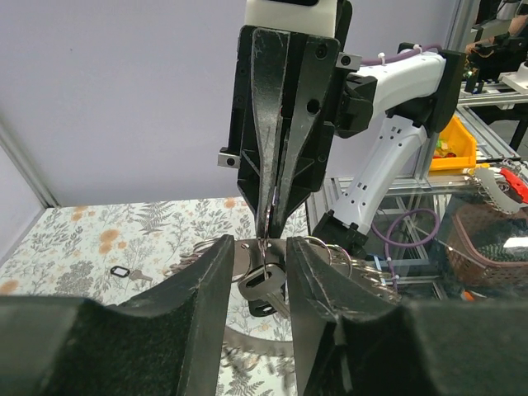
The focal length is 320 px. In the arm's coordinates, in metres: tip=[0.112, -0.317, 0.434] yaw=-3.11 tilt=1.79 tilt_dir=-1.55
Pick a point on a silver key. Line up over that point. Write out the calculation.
Silver key: pixel (266, 290)
Where the gripper would land: (260, 261)
Gap right in the image ≈ 0.003 m
Gap up in the image ≈ -0.008 m
Image right, in the arm's axes = (cos(yaw), sin(yaw)) = (cos(-3.11), sin(-3.11)) = (-1.000, -0.032)
Image up, in the arm's axes = (-sin(yaw), cos(yaw)) = (0.032, -1.000)
Move = gap right × image right + gap up × image up = 0.003 × (-1.000, -0.032) + (-0.008) × (0.032, -1.000) = (-0.003, 0.008) m
Goal = tip + move = (0.112, -0.317) + (-0.003, 0.008) = (0.109, -0.309) m
Length of the move = √((-0.003)² + 0.008²) = 0.009 m
Lined up before moving (within 0.02 m)? 0.009 < 0.02, so yes
